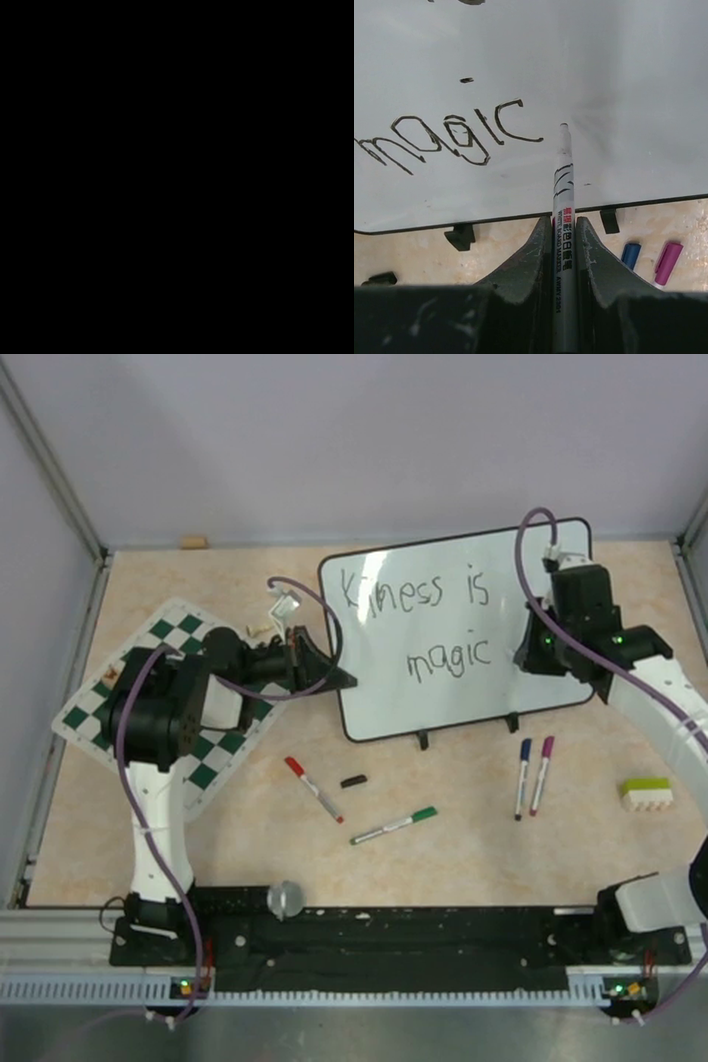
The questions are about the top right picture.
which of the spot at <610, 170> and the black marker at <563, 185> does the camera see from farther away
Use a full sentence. From the camera's viewpoint, the farther of the spot at <610, 170> and the black marker at <563, 185> is the spot at <610, 170>.
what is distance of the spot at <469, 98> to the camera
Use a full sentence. Relative to the camera, the spot at <469, 98> sits at a depth of 19.7 cm.
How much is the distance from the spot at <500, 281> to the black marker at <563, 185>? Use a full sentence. The segment joining the spot at <500, 281> and the black marker at <563, 185> has a length of 7.7 cm.
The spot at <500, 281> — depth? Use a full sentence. From the viewpoint of this photo, the spot at <500, 281> is 7.6 cm away.
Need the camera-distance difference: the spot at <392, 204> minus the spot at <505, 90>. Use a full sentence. How much farther the spot at <392, 204> is than the spot at <505, 90> from the camera: 11.9 cm.
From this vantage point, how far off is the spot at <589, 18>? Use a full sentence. The spot at <589, 18> appears at a camera distance of 14.7 cm.
